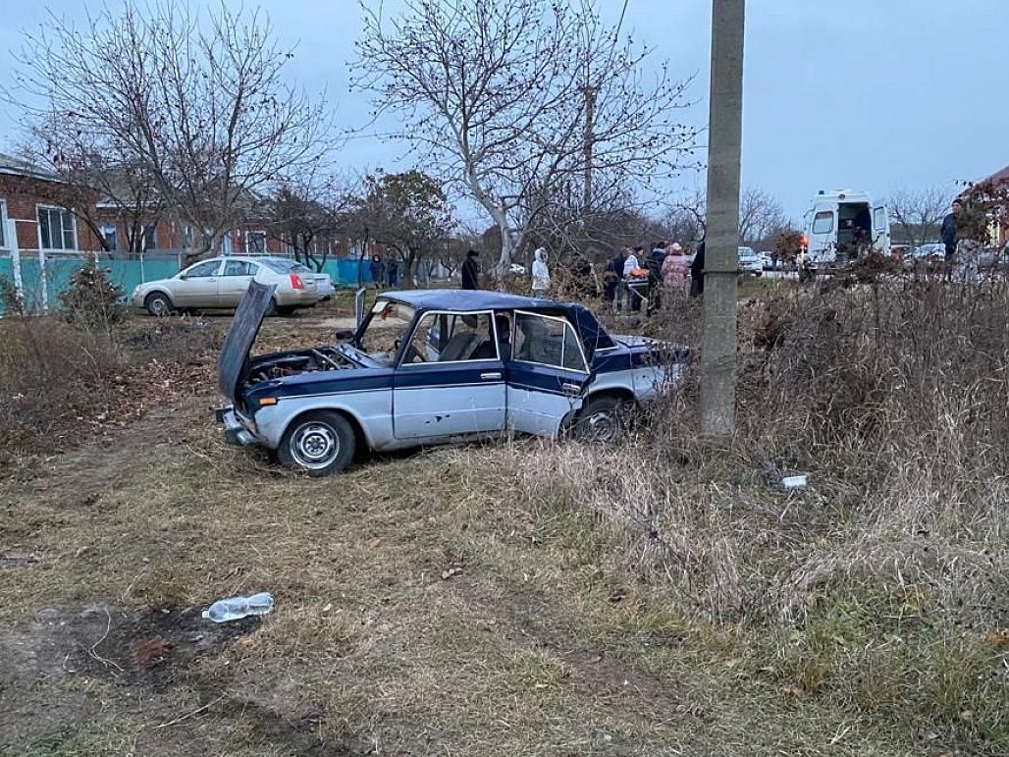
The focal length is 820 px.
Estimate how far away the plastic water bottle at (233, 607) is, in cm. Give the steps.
Opposite edges: (201, 615), (273, 601)
Actual size: about 37.2 cm
Size in the image = sqrt((273 - 201)^2 + (615 - 601)^2) = 73 px
Depth = focal length * actual size / size in the image = 820 * 37.2 / 73 = 417.9 cm
